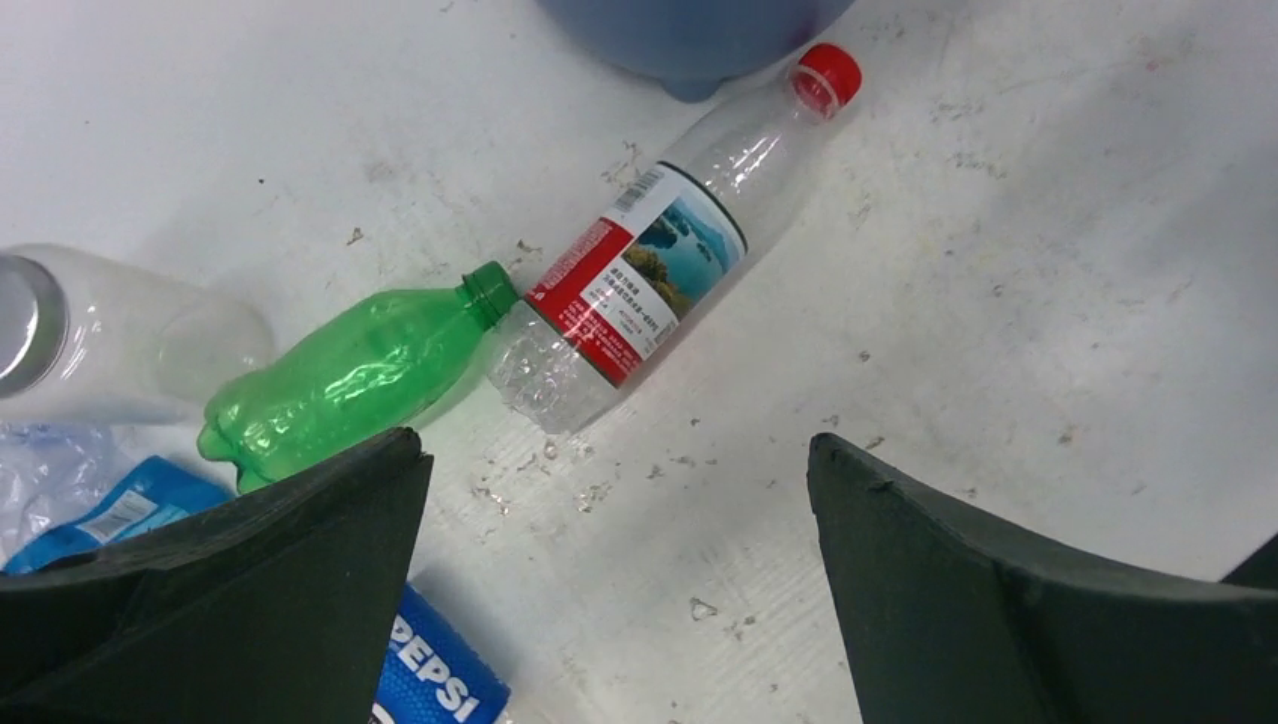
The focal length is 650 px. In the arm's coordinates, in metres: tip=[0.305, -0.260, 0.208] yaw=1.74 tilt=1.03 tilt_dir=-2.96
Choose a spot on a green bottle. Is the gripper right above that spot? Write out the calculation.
Green bottle: pixel (379, 362)
Where the gripper would land: (635, 457)
Offset right in the image ≈ -0.117 m
Offset up in the image ≈ 0.041 m
Image right, in the arm's axes = (cos(yaw), sin(yaw)) = (cos(1.74), sin(1.74)) = (-0.168, 0.986)
Image up, in the arm's axes = (-sin(yaw), cos(yaw)) = (-0.986, -0.168)
Move = offset right × image right + offset up × image up = -0.117 × (-0.168, 0.986) + 0.041 × (-0.986, -0.168) = (-0.021, -0.122) m
Goal = tip + move = (0.305, -0.260) + (-0.021, -0.122) = (0.284, -0.382) m
Distance to move = √((-0.021)² + (-0.122)²) = 0.124 m
Lined up (within 0.02 m)? 0.124 ≥ 0.02, so no
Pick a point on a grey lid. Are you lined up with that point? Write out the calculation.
Grey lid: pixel (33, 300)
Where the gripper would land: (635, 457)
Offset right in the image ≈ -0.211 m
Offset up in the image ≈ 0.051 m
Image right, in the arm's axes = (cos(yaw), sin(yaw)) = (cos(1.74), sin(1.74)) = (-0.168, 0.986)
Image up, in the arm's axes = (-sin(yaw), cos(yaw)) = (-0.986, -0.168)
Move = offset right × image right + offset up × image up = -0.211 × (-0.168, 0.986) + 0.051 × (-0.986, -0.168) = (-0.015, -0.217) m
Goal = tip + move = (0.305, -0.260) + (-0.015, -0.217) = (0.290, -0.477) m
Distance to move = √((-0.015)² + (-0.217)²) = 0.218 m
Lined up (within 0.02 m)? 0.218 ≥ 0.02, so no
